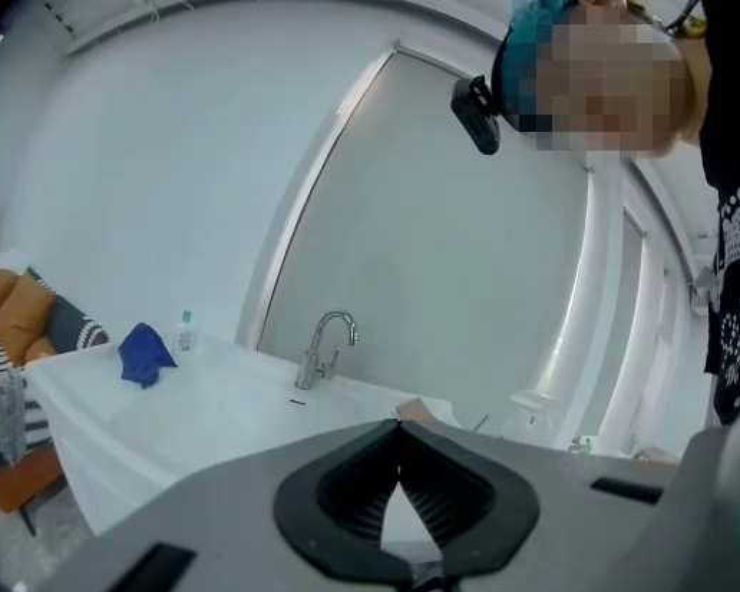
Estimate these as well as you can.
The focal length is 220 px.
Comparing point (228, 324) with point (356, 154), the object at greater depth is point (356, 154).
The segment joining point (485, 240) and point (512, 255) has a length of 18.3 cm.
The distance from the camera to point (544, 255) is 98.5 cm.
Point (485, 240) appears at a camera distance of 94.0 cm.
Along the camera's viewing axis, point (512, 255) is 95.8 cm out.
The depth at point (463, 374) is 92.6 cm.
The depth at point (376, 214) is 88.9 cm.
